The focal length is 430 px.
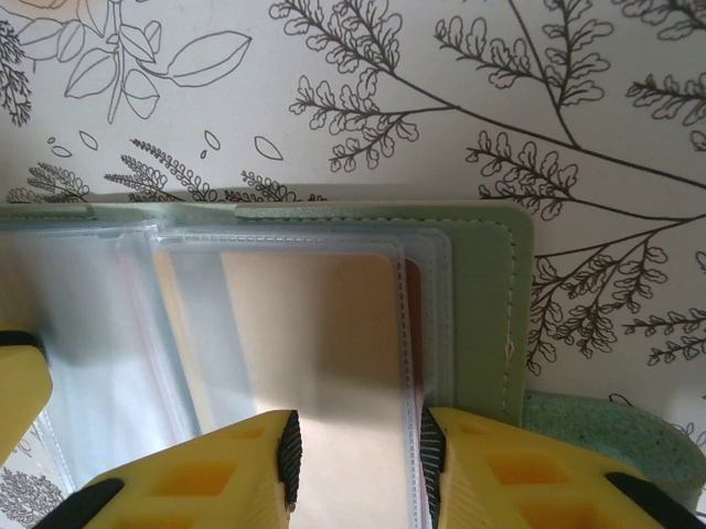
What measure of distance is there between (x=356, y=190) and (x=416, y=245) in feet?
0.053

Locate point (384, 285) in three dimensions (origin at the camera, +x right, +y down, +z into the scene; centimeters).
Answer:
(0.6, 0.4, 8.5)

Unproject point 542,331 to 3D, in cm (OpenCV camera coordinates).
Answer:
(3.6, 1.3, 8.4)

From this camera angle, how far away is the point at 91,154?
0.336ft

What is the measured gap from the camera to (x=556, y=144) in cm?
7.1

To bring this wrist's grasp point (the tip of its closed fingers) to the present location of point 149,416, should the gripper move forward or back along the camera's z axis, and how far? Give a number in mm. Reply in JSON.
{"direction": "forward", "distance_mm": 31}

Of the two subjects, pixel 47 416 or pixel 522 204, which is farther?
pixel 47 416

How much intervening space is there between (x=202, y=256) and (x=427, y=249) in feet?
0.166

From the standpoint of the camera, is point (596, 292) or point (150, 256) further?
point (150, 256)

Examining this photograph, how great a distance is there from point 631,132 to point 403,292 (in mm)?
47

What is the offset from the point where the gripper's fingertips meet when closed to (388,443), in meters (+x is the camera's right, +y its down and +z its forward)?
(0.006, 0.006, 0.007)

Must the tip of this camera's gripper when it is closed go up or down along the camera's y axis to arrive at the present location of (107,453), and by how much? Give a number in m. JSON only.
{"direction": "down", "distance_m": 0.027}

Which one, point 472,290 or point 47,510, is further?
point 47,510

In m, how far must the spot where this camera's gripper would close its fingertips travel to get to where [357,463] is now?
0.018

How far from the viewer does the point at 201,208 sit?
96mm

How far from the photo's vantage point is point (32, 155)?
0.108 meters

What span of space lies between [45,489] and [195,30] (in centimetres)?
19.7

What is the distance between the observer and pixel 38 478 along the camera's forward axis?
0.581 feet

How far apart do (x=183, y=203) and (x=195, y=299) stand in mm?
23

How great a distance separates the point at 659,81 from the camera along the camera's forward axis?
63 mm

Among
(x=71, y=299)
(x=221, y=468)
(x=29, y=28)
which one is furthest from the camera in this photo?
(x=71, y=299)

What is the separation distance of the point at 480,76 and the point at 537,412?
66mm

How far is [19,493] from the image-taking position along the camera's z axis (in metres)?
0.188

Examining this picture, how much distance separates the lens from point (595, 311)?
7.9cm

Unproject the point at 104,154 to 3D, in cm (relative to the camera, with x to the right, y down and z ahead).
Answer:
(-6.0, -2.6, 10.1)

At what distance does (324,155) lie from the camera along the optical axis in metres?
0.084

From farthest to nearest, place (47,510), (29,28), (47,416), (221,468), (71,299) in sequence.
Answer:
(47,510), (47,416), (71,299), (29,28), (221,468)
